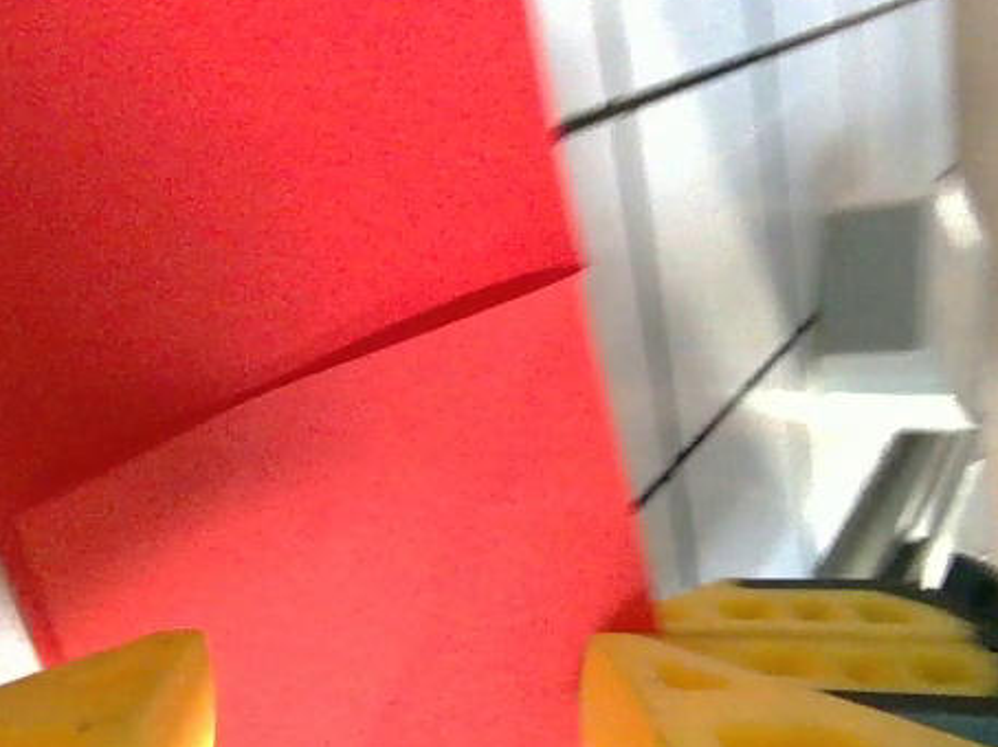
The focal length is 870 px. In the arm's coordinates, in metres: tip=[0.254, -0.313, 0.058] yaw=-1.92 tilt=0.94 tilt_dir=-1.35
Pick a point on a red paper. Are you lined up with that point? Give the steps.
Red paper: pixel (396, 545)
Where the gripper would land if lowered straight down: (169, 602)
Error right in the image ≈ 0.035 m
Error up in the image ≈ 0.003 m
Image right, in the arm's axes = (cos(yaw), sin(yaw)) = (cos(-1.92), sin(-1.92)) = (-0.342, -0.940)
Image up, in the arm's axes = (-sin(yaw), cos(yaw)) = (0.940, -0.342)
Move = error right · image right + error up · image up = 0.035 · (-0.342, -0.940) + 0.003 · (0.940, -0.342) = (-0.009, -0.034) m
Target = tip + move = (0.254, -0.313) + (-0.009, -0.034) = (0.245, -0.347) m
Distance to move = √((-0.009)² + (-0.034)²) = 0.035 m
Lined up (within 0.02 m)? 0.035 ≥ 0.02, so no
